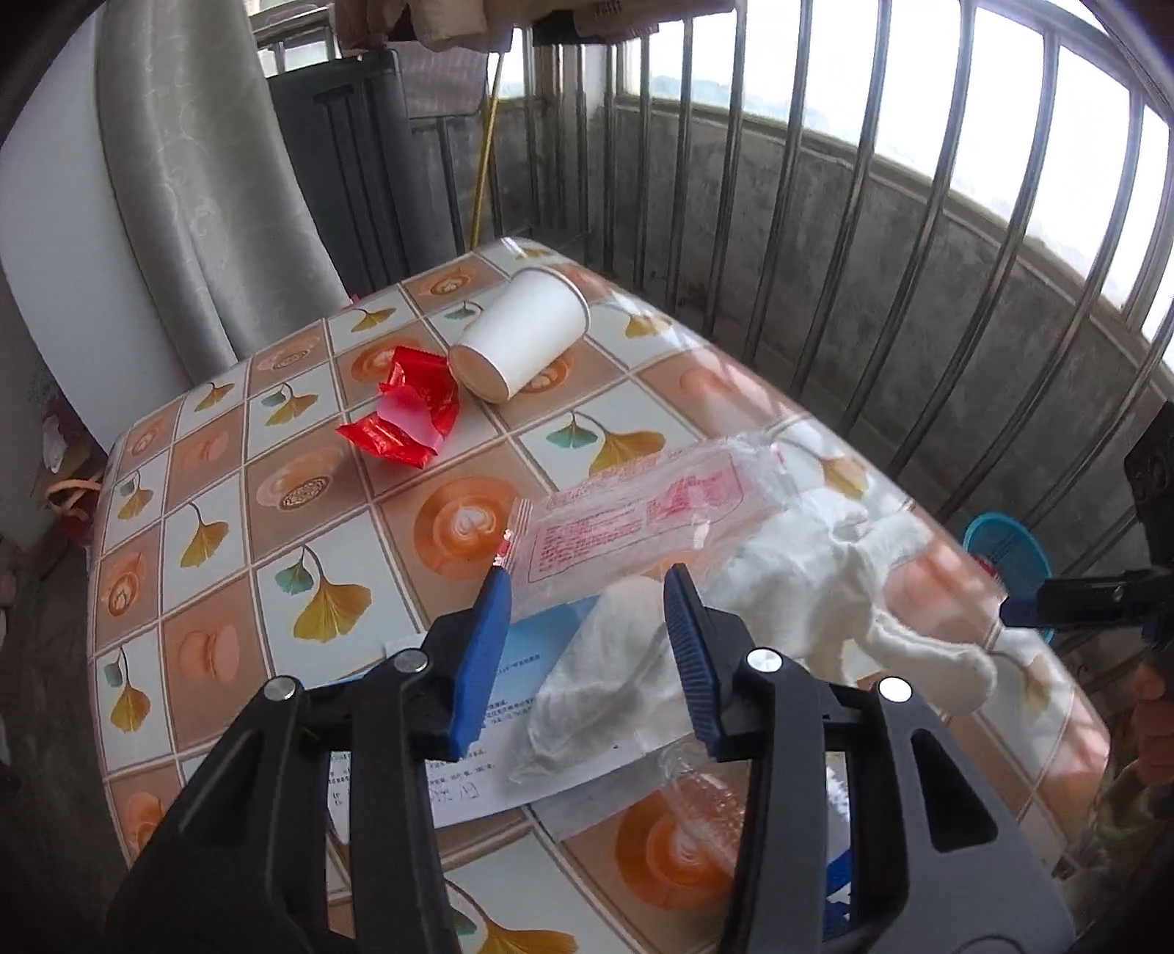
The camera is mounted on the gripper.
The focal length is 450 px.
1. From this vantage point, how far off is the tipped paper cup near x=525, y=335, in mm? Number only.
281
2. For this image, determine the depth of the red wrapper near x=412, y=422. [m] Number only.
0.268
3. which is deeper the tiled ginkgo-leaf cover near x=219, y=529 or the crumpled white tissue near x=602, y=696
tiled ginkgo-leaf cover
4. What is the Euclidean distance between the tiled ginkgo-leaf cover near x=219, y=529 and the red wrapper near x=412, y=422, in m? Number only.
0.170
